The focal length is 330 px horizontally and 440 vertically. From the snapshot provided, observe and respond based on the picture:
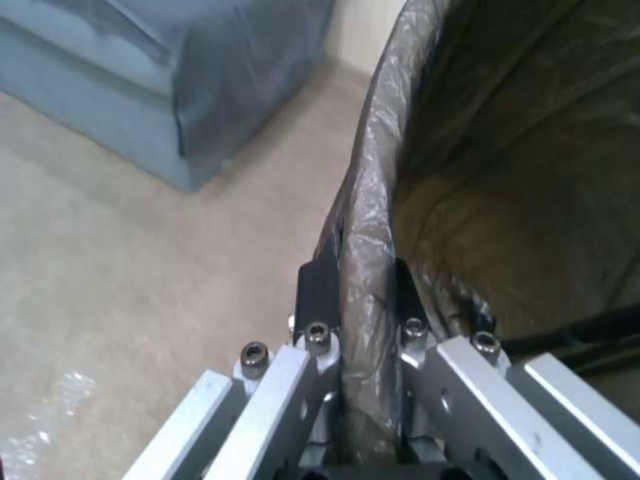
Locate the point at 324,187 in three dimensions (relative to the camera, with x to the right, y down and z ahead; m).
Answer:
(0.011, -0.105, 0.811)

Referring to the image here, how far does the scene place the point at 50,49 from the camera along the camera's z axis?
2.161 feet

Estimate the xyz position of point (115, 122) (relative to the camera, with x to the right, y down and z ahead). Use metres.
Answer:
(-0.431, -0.193, 0.688)

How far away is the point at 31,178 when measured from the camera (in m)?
0.66

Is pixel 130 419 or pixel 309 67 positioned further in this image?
pixel 309 67

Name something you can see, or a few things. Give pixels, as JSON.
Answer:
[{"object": "bin", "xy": [363, 201]}]

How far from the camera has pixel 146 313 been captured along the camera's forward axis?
1.780 feet

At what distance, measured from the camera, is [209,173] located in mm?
745

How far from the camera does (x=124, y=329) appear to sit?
519mm

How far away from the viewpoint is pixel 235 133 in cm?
72.6

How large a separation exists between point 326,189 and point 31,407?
60.4 centimetres

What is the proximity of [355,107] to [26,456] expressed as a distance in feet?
3.21

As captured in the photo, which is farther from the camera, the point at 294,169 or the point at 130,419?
the point at 294,169

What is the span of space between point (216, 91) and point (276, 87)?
9.02 inches

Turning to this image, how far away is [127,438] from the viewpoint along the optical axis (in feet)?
1.42

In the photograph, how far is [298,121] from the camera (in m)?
0.97

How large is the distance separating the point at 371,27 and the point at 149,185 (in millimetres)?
849

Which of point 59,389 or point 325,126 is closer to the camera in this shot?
point 59,389
